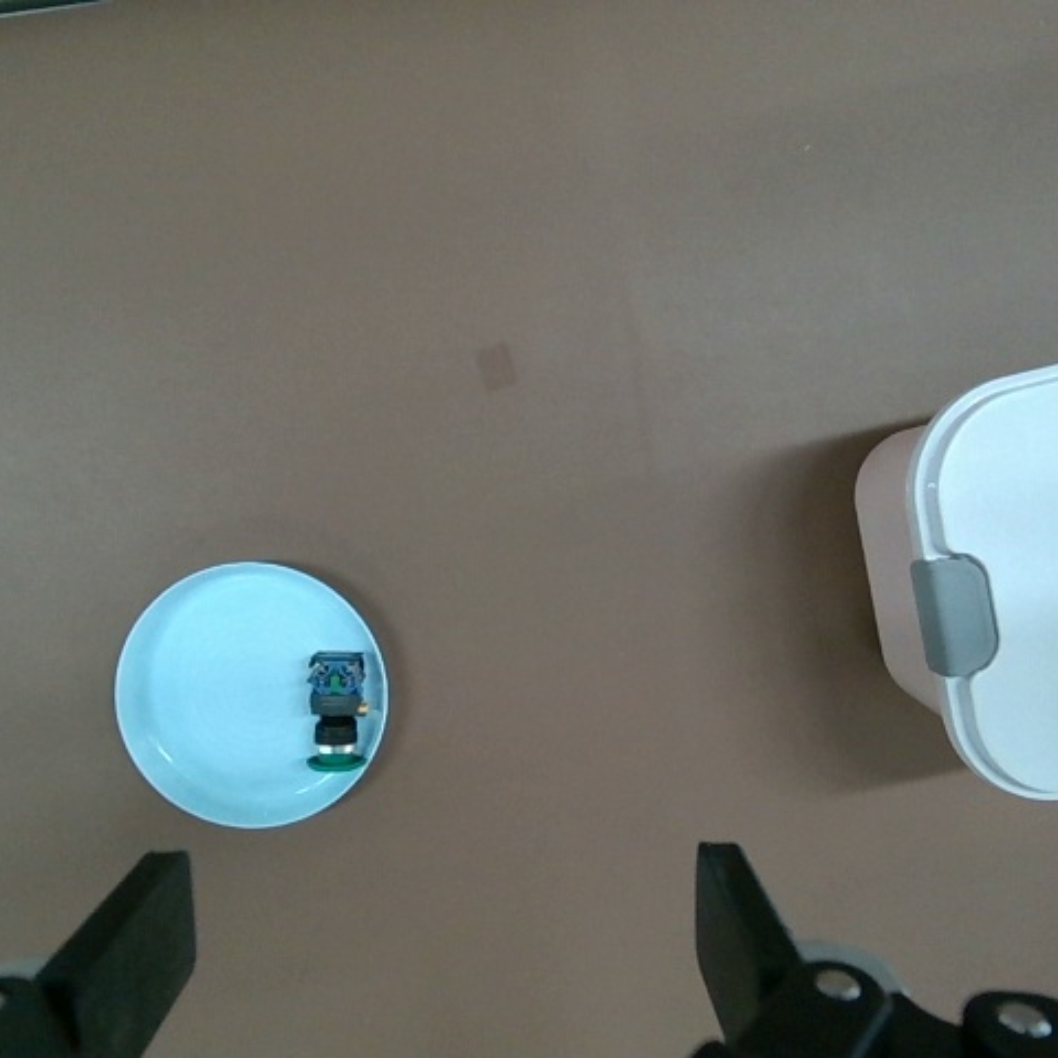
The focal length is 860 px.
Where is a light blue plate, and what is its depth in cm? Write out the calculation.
Location: (214, 662)
Edge pixels: (251, 563), (251, 827)
Span in the image = 827 - 563 = 264 px
Real span ≈ 18.3 cm
Distance from the camera = focal length * real span / span in the image = 860 * 18.3 / 264 = 59.6 cm
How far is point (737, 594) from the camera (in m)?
0.609
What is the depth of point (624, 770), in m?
0.613
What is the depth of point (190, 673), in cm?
59.6
